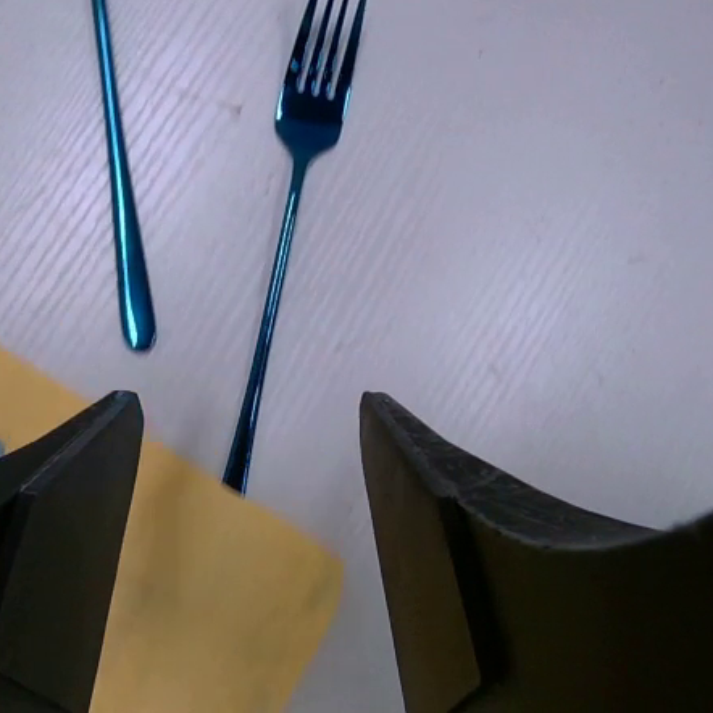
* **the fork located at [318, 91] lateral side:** right
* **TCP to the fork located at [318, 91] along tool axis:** 12.1 centimeters
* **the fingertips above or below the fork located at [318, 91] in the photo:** below
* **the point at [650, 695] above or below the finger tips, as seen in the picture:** below
